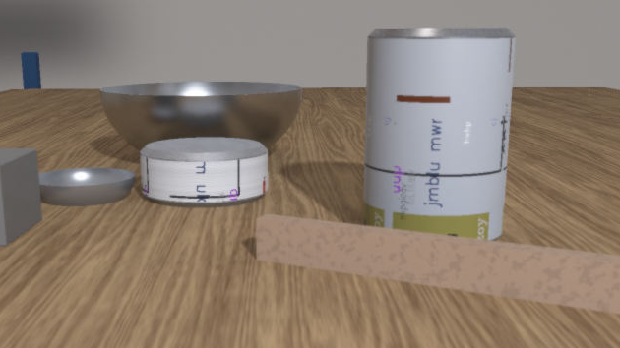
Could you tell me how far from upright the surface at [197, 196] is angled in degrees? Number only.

0

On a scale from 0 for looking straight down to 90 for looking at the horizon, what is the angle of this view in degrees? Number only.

80

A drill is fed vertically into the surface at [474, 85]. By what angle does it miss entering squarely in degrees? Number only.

90

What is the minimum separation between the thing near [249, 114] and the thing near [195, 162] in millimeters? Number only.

24

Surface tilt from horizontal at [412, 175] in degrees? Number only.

90

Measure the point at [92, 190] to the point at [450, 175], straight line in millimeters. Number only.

233

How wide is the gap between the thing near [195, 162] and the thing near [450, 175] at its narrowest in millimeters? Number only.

95

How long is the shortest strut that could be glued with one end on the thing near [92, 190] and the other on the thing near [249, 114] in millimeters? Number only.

55

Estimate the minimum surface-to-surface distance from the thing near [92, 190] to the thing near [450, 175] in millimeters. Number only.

168

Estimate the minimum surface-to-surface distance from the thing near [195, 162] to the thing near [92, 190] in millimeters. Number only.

4

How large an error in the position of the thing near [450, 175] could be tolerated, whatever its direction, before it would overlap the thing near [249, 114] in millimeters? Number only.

174

